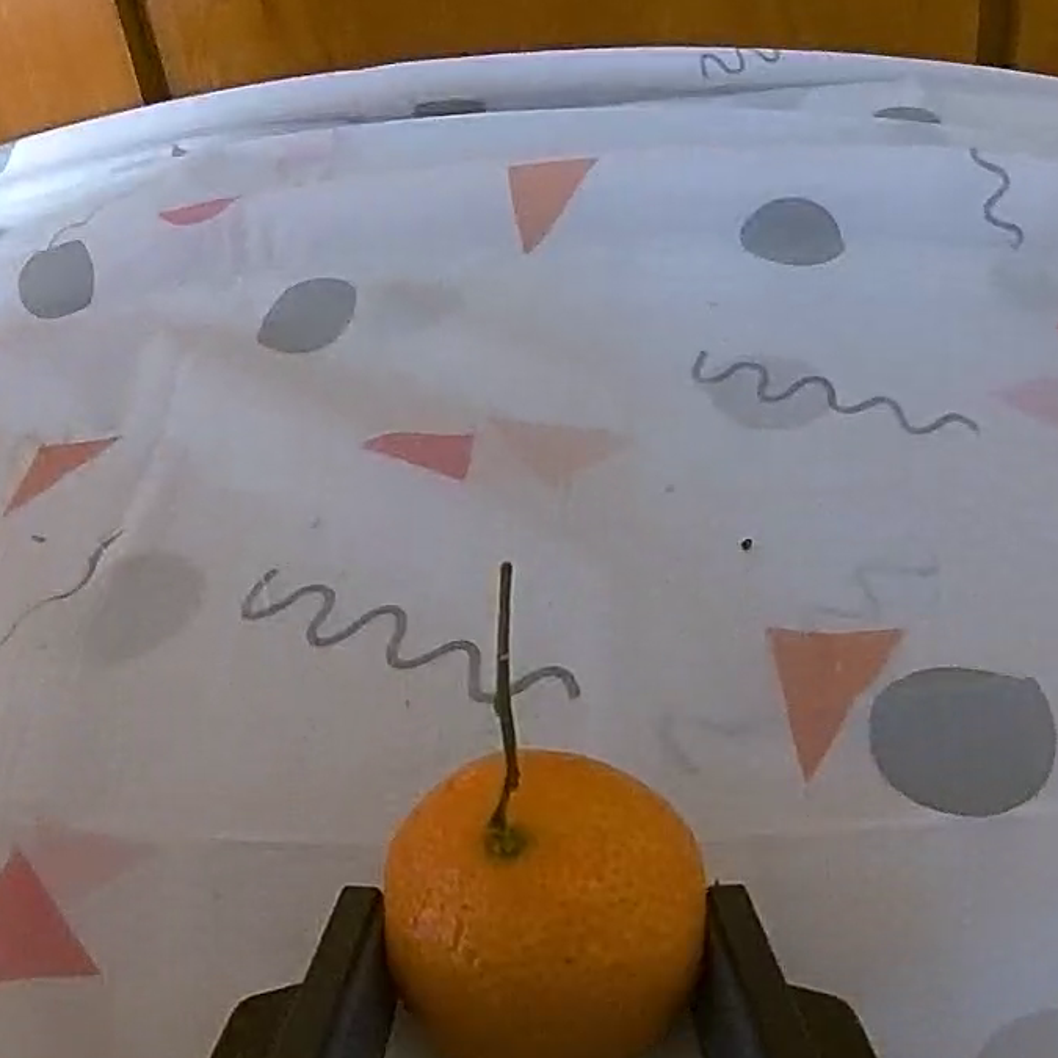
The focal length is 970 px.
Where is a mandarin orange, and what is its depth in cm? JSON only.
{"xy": [543, 914], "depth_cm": 9.8}
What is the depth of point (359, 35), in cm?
35.6
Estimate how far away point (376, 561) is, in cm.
18.2
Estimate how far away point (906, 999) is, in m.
0.115
